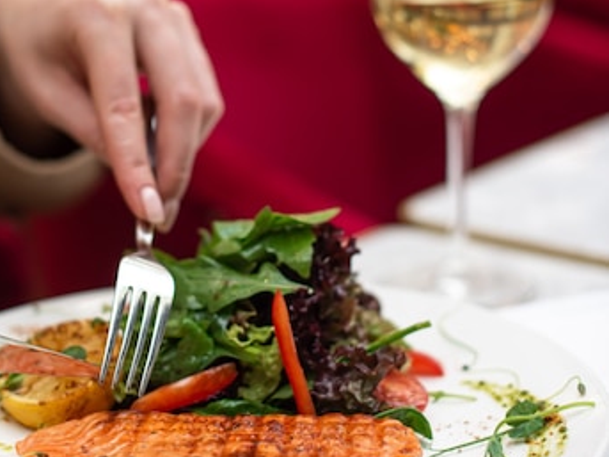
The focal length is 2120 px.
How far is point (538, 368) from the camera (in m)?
0.791
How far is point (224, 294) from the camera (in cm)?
80.9
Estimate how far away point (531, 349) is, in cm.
80.6
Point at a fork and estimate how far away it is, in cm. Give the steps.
Position in the image: (139, 306)
Opposite edges: (128, 388), (153, 114)
Size in the image = sqrt((153 - 128)^2 + (388 - 114)^2) = 275 px
Actual size ≈ 10.2 cm
Distance from the camera = focal length * actual size / size in the image = 2120 * 10.2 / 275 = 78.6 cm
